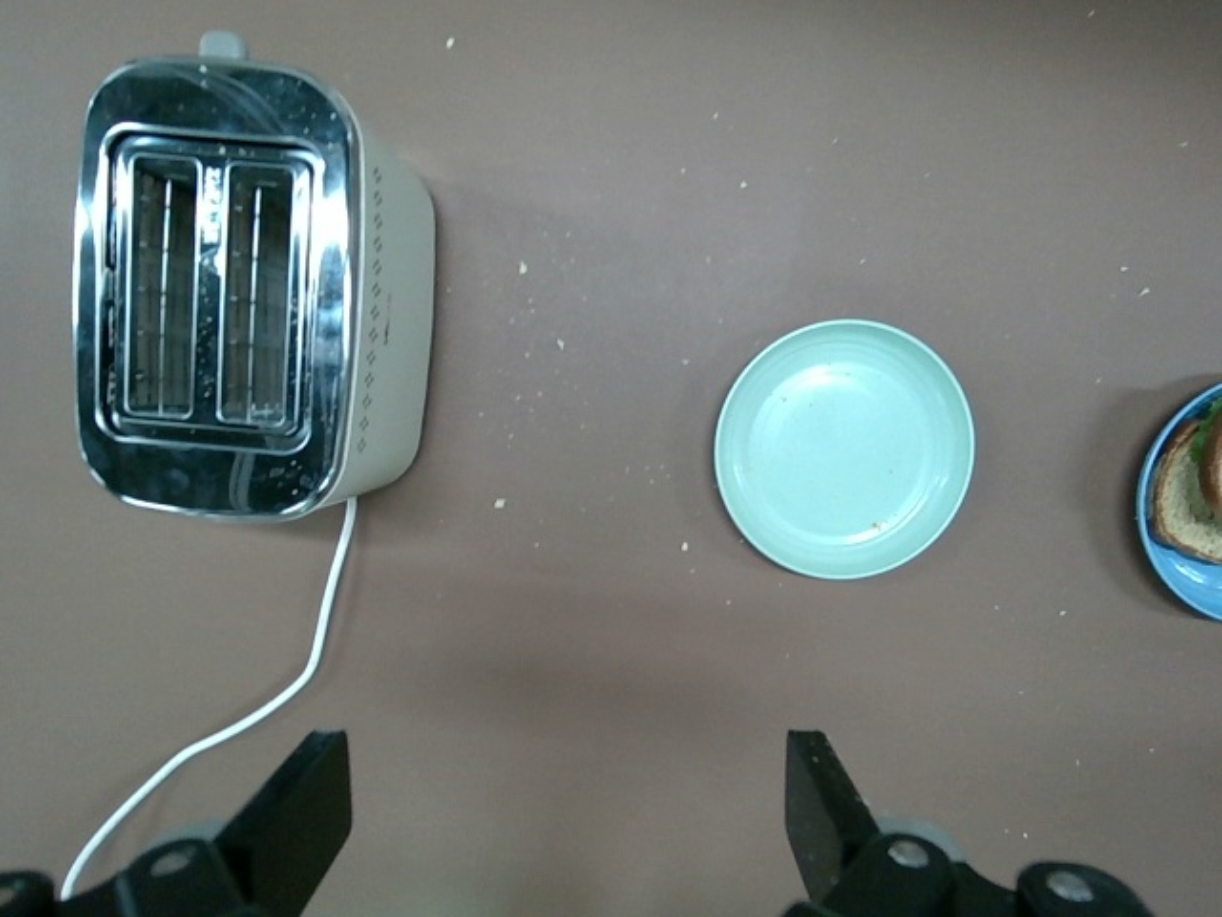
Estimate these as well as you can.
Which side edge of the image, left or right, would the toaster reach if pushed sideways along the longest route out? Right
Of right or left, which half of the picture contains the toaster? Left
